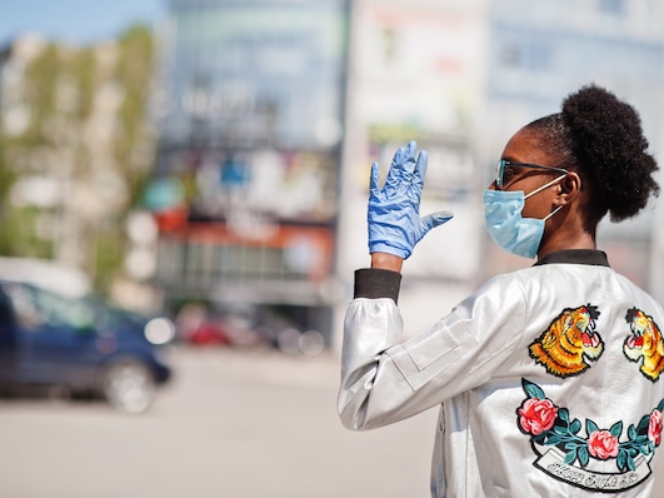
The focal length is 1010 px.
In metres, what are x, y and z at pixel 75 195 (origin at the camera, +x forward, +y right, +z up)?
(50.07, -12.71, 2.64)

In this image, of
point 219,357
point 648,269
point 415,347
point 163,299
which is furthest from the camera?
point 163,299

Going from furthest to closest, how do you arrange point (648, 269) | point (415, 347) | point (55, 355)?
point (648, 269), point (55, 355), point (415, 347)

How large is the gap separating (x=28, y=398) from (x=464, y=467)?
13.8 meters

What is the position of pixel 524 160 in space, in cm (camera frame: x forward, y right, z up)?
(225, 43, 20)

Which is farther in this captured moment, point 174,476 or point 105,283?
point 105,283

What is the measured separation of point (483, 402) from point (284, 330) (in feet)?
111

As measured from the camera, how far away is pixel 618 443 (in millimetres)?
2076

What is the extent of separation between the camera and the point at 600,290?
82.7 inches

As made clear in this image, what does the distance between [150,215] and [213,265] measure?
6.78m

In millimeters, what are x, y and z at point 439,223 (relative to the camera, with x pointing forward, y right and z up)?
(2305, 247, 59)

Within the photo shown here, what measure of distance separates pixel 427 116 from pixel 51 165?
17284mm

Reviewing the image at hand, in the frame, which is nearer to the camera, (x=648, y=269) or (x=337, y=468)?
(x=337, y=468)

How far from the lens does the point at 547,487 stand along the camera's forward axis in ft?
6.51

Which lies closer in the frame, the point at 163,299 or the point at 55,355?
the point at 55,355

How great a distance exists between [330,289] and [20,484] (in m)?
36.2

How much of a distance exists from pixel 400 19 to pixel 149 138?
12.9m

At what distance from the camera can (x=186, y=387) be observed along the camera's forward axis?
18499 millimetres

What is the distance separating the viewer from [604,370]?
2.06 m

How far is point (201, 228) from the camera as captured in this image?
46548 mm

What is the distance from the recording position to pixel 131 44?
1758 inches

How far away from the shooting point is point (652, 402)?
7.15 feet

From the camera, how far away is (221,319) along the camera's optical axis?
36127 millimetres
